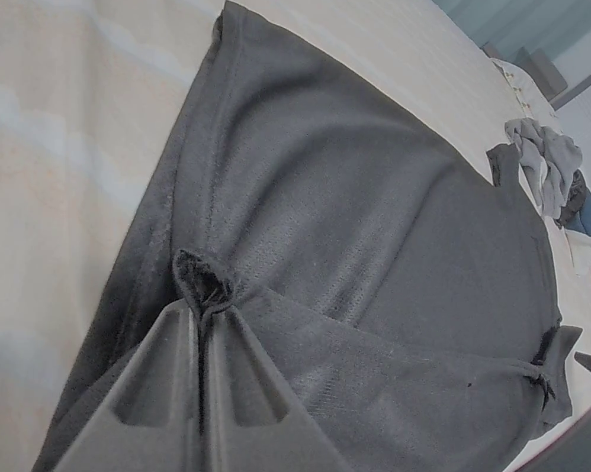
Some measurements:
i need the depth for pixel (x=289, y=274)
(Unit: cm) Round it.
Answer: The camera is 14 cm from pixel (x=289, y=274).
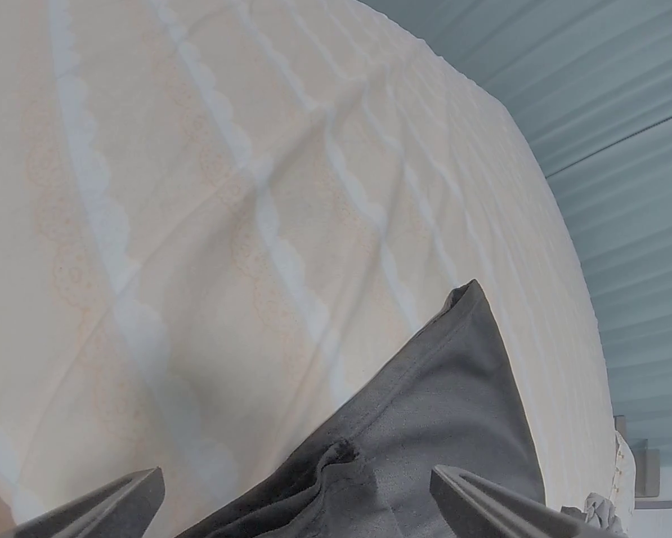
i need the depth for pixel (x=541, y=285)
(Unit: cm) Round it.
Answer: The camera is 43 cm from pixel (x=541, y=285).
